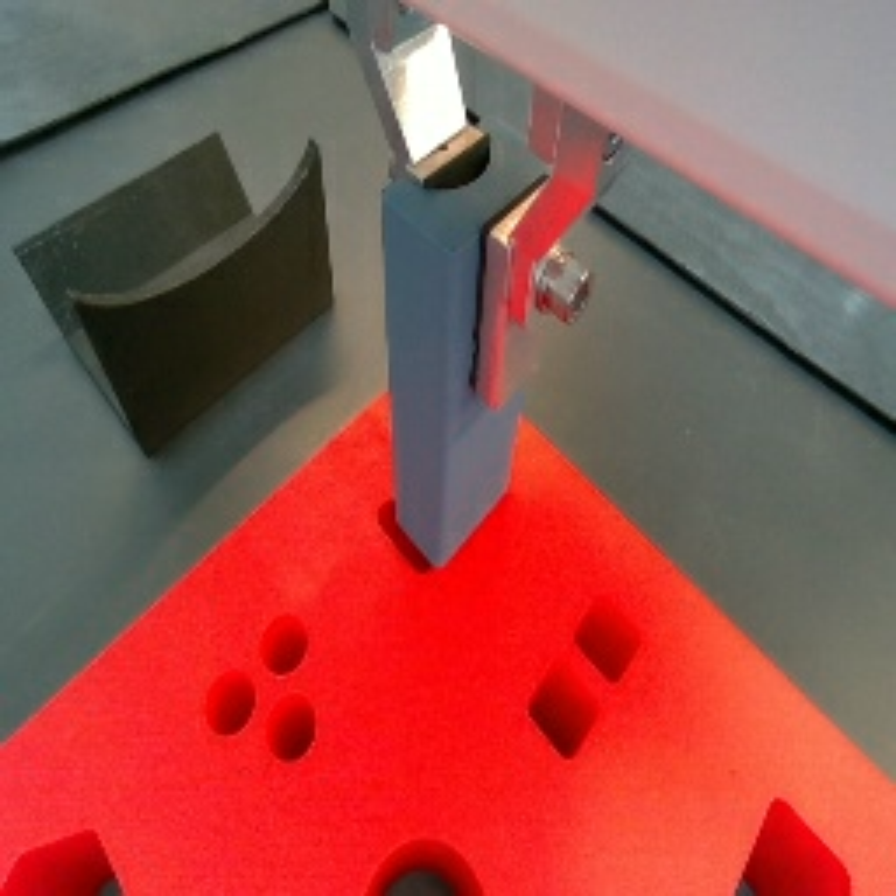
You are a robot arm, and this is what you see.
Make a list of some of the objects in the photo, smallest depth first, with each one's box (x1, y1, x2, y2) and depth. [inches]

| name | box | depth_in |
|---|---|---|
| red board with holes | [0, 402, 896, 896] | 6.5 |
| black curved bracket | [14, 136, 332, 455] | 9.1 |

